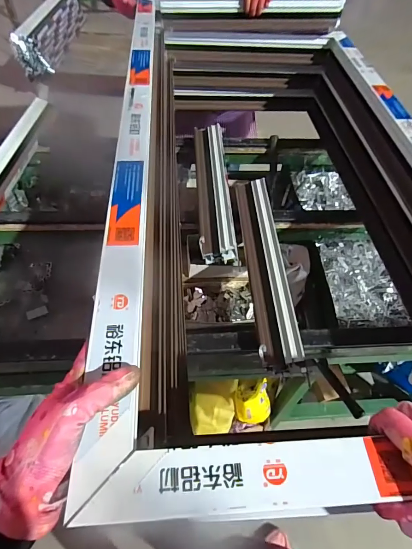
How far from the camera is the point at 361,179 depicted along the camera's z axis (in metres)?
0.862

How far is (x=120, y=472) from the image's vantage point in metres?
0.249

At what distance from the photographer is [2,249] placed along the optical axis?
36.37 inches

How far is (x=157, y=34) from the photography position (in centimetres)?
91.6

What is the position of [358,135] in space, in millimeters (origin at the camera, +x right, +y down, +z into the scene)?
(396, -362, 897)

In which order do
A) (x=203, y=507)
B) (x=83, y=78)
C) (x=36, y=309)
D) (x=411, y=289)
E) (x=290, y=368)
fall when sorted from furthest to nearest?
1. (x=83, y=78)
2. (x=36, y=309)
3. (x=411, y=289)
4. (x=290, y=368)
5. (x=203, y=507)

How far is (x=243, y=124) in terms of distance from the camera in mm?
1323

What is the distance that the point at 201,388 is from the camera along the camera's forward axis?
101.7cm

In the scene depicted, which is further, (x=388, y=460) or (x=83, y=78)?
(x=83, y=78)

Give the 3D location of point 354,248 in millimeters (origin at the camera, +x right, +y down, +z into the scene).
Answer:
(442, -79, 1028)

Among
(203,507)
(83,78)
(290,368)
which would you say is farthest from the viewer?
(83,78)

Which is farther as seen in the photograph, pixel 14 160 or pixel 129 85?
pixel 14 160

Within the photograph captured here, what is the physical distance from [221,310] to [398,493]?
0.602m

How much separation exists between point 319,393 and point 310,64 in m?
1.109

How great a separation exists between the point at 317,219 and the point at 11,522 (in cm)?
98.1

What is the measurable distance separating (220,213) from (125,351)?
552mm

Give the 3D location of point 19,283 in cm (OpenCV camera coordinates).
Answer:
(-48.8, 2.5, 90.2)

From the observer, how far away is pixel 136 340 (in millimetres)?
321

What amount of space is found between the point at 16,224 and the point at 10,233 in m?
0.075

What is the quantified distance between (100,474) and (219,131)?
3.162ft

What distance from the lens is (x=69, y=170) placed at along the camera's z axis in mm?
1188

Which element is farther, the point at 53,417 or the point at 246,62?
the point at 246,62

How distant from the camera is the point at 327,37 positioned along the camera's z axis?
3.400 ft
